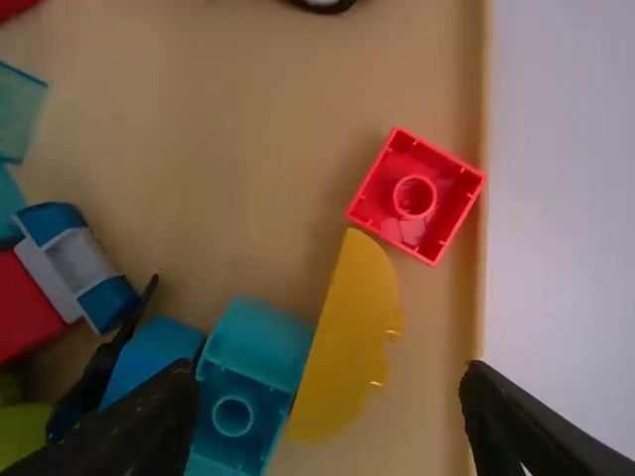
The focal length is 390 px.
lateral offset of the teal block seen at column 254, row 371 from the gripper fingers in inches? Tell me briefly. Answer: Looks like 0.9 inches to the left.
In which lateral direction, left or right, does the tray seen at column 247, row 129 sit relative to the gripper? Tell me briefly. Answer: Left, that's it.
how much further does the gripper need to advance to be level with the tray seen at column 247, row 129
I need it in inches. Tell me briefly. Answer: Roughly 2.9 inches.
How far must you still advance to be level with the teal block seen at column 254, row 371 in inches? Tell me briefly. Answer: Looks like 0.8 inches.
